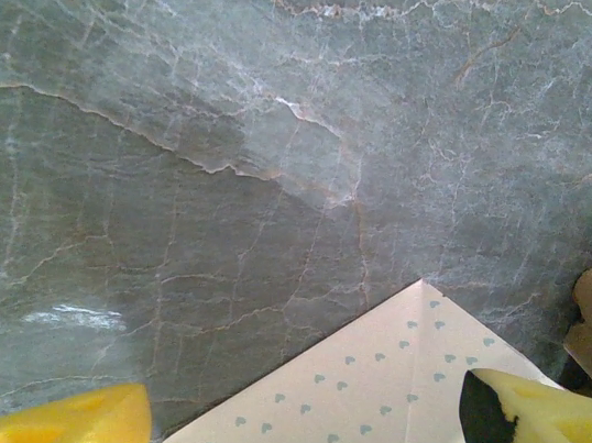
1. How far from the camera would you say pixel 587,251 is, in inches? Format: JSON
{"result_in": 8.9}
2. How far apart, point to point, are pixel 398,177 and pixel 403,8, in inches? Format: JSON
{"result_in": 2.0}
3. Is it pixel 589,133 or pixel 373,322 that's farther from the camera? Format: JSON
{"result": "pixel 589,133"}
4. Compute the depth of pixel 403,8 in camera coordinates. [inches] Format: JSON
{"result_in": 4.7}
